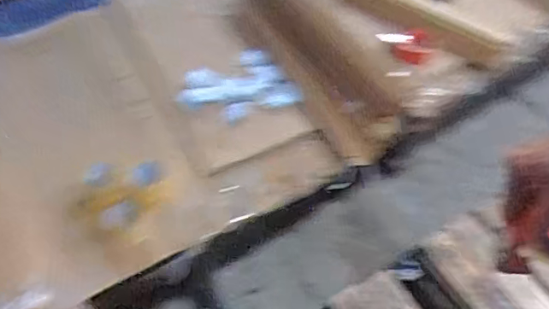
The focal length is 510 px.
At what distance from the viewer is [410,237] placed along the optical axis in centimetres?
214.2

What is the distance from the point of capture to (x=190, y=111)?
1374 mm

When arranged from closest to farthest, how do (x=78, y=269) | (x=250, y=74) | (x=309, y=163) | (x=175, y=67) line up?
(x=78, y=269) < (x=309, y=163) < (x=250, y=74) < (x=175, y=67)

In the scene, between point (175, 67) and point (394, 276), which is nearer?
point (394, 276)

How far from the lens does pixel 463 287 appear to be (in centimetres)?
135.6

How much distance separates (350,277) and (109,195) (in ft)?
3.766

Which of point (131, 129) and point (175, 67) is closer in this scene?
point (131, 129)

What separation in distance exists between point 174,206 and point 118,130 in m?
0.230

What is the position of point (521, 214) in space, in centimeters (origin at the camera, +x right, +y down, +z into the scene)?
(26.8, 6.5, 55.3)

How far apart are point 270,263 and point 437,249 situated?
0.697 meters

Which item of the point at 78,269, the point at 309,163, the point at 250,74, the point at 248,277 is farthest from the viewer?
the point at 248,277

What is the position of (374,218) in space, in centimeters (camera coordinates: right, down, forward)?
(41.6, 26.3, 210.8)

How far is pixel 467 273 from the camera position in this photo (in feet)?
4.468

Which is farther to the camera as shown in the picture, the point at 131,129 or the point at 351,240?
the point at 351,240

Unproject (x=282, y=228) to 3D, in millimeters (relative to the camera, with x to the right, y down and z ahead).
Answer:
(30, 277, 1908)

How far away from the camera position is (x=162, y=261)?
3.963 ft

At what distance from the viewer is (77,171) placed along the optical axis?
117.4 cm

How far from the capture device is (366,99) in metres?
1.325

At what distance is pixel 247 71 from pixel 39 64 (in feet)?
1.753

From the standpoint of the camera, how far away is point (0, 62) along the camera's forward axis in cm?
114.5

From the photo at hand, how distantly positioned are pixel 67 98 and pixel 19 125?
0.128 m

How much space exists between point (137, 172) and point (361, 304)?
651 millimetres

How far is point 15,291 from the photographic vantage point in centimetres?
105.5
